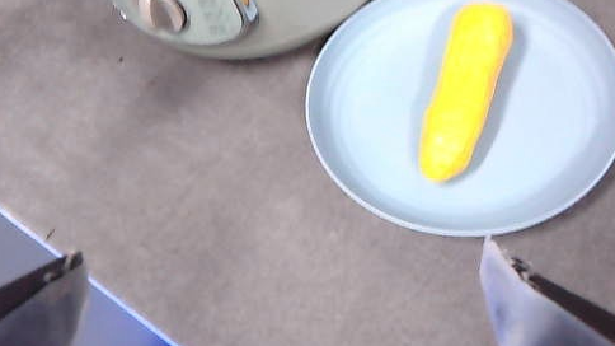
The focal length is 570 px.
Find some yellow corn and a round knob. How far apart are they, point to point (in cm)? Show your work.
Yellow corn: pixel (478, 43), depth ≈ 36.6 cm
Round knob: pixel (162, 12), depth ≈ 37.9 cm
Offset across the image ≈ 20.6 cm
Depth offset = 37.9 − 36.6 = 1.3 cm
Total distance = √(offset across the image² + depth offset²) = √(20.6² + 1.3²) = 20.6 cm
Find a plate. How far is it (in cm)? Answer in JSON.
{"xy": [552, 138], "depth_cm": 36.4}
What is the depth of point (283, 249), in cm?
37.3
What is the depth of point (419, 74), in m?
0.41
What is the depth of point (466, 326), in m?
0.33
